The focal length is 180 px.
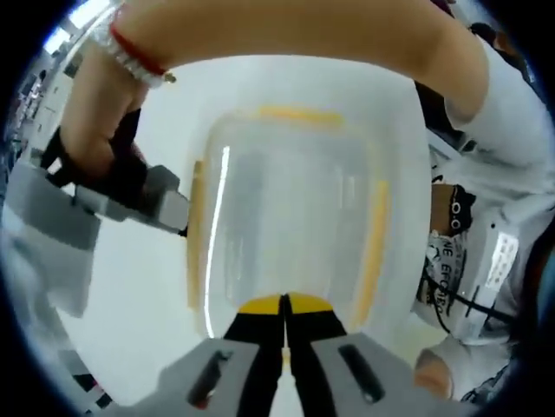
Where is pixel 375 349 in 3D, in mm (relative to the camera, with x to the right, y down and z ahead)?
(33, 49, 42)

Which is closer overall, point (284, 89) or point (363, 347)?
point (363, 347)

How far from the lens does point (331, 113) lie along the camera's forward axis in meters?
0.196

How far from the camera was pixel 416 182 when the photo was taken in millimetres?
195

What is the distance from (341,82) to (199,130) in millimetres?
197

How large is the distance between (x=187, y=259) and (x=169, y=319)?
0.107 metres

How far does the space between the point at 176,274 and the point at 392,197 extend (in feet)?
0.921

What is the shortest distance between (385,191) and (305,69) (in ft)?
0.631

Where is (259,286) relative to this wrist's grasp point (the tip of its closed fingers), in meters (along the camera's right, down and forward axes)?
(-0.021, 0.037, 0.065)

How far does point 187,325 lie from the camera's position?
18.6 centimetres

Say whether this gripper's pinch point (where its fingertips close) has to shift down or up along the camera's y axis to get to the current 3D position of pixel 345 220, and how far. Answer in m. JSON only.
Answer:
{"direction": "up", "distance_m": 0.037}

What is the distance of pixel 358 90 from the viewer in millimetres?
198

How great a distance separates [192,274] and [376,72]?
0.389 metres

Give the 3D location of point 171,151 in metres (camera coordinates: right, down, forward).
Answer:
(-0.137, -0.070, 0.192)

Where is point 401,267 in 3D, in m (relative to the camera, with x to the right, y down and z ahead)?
(0.158, 0.078, 0.191)

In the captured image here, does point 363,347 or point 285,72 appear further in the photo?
point 285,72

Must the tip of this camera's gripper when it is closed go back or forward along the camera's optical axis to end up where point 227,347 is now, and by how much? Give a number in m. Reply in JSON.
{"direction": "back", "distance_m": 0.076}

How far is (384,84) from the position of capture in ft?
0.654

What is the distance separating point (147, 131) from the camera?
19.2cm

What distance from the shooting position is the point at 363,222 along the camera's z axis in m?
0.192

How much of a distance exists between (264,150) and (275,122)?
0.037m

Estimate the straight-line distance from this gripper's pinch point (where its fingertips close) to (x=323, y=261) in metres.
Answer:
0.082

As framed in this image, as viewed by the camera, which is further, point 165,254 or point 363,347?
point 165,254

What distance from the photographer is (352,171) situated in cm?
19.4

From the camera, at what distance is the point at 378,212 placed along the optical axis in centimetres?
19.3
